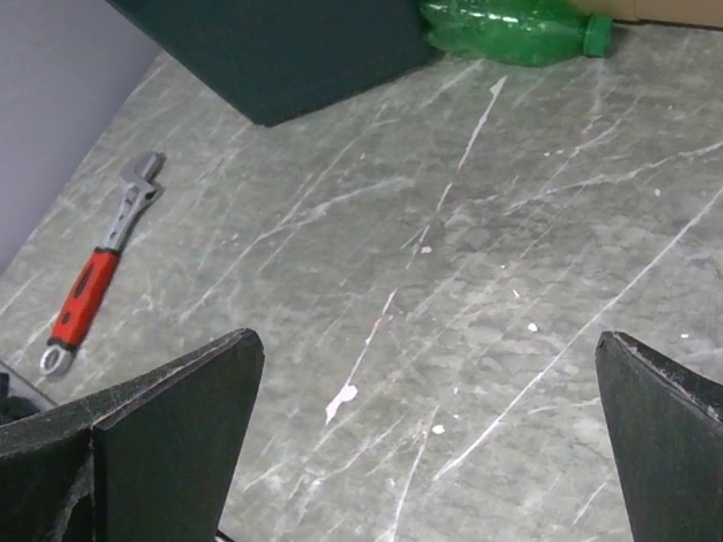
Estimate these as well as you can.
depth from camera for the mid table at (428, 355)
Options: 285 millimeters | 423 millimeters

423 millimeters

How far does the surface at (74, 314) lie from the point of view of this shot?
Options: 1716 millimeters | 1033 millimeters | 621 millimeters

621 millimeters

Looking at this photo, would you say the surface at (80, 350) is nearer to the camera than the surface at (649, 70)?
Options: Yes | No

No

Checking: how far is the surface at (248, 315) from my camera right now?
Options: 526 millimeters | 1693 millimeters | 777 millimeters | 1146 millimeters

526 millimeters

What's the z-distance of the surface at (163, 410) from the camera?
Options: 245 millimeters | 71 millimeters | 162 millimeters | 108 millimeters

108 millimeters

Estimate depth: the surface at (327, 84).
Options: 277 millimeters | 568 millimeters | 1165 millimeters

568 millimeters

